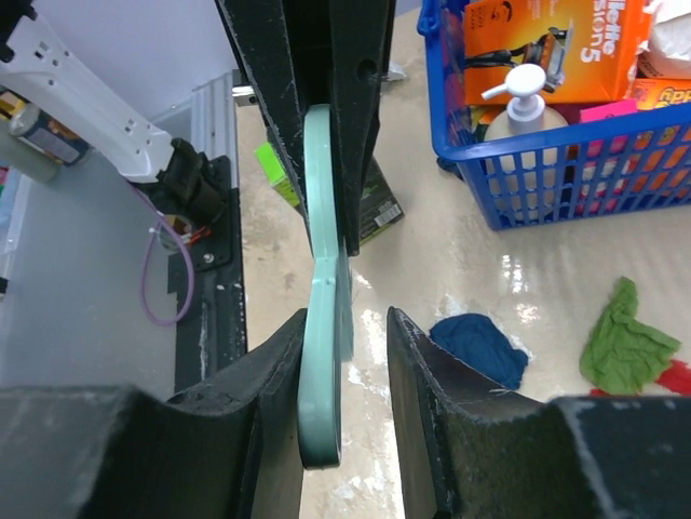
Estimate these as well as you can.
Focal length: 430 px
Prompt: Which object lies further away from the lens, pixel (292,477) or pixel (501,88)?
Response: Pixel (501,88)

Prompt: Which object lies further away from the lens, pixel (375,284) or pixel (667,28)?
Response: Pixel (375,284)

Prompt: Which object lies further away from the lens, pixel (621,82) or pixel (310,383)?
Response: Pixel (621,82)

Prompt: What depth does the camera see pixel (90,84) at?
Response: ~43.3 cm

Prompt: Quick check: how far is pixel (501,88) from pixel (292,477)?
Response: ~33.3 cm

